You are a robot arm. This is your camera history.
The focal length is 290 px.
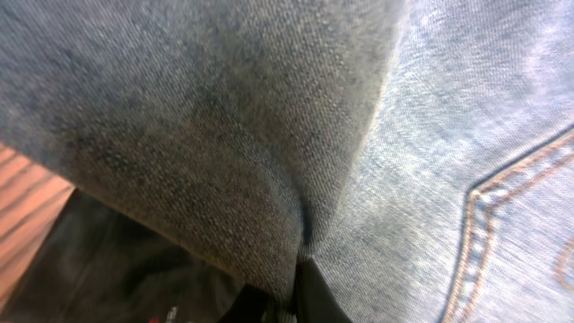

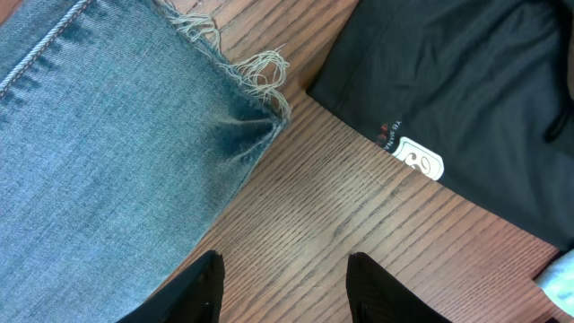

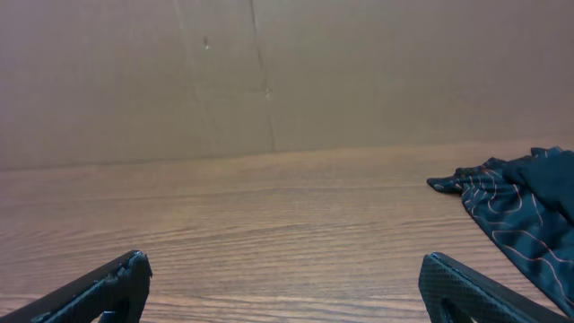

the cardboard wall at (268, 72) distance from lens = 573 mm
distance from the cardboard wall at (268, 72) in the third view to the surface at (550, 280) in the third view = 501 mm
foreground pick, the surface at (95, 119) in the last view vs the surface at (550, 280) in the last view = The surface at (550, 280) in the last view
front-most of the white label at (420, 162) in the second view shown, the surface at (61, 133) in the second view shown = The surface at (61, 133) in the second view shown
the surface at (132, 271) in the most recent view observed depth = 85 mm
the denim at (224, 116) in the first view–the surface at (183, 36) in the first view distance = 34 mm
